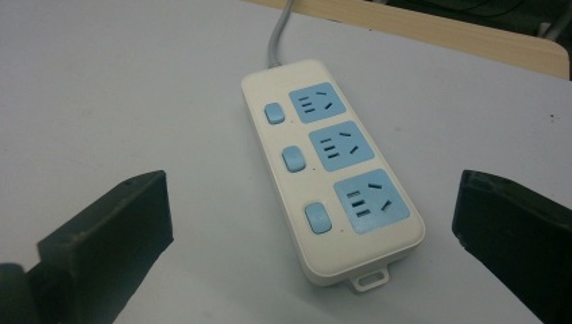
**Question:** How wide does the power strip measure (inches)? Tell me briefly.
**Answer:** 2.8 inches or so.

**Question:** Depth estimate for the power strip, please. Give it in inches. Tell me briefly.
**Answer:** It's 6.5 inches away.

